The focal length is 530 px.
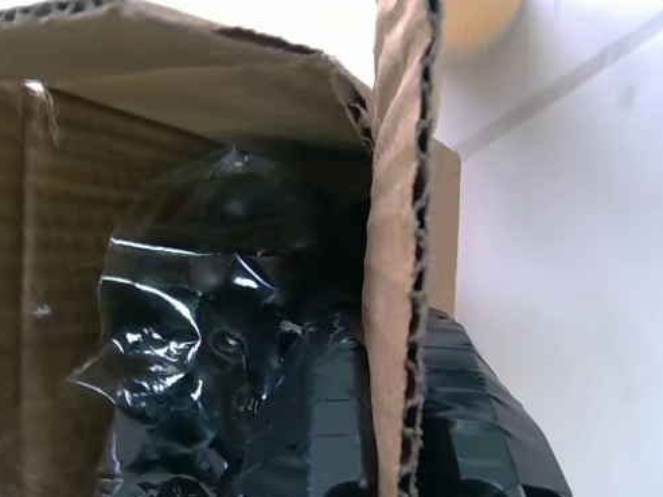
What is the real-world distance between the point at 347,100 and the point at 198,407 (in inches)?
2.49

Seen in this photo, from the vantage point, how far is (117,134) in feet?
0.463

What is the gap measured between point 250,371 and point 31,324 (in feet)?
0.293

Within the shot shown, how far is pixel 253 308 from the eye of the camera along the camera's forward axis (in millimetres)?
104

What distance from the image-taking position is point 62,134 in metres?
0.143

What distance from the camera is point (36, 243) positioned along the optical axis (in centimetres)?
15.1

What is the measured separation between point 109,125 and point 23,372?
2.96 inches

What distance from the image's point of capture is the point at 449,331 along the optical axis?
0.243 feet

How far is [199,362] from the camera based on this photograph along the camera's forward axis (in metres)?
0.104

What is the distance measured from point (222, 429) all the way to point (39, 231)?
93 millimetres

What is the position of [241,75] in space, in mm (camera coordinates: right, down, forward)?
(-12, -23, 70)

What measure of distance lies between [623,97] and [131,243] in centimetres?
18.9

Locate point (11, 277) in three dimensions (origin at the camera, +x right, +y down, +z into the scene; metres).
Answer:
(-0.094, 0.008, 0.151)

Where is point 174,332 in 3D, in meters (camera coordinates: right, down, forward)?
(-0.033, 0.018, 0.110)

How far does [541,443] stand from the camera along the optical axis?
0.062 meters

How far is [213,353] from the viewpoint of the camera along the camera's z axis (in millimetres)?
103

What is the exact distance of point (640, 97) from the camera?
0.208m

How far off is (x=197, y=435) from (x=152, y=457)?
0.011 meters
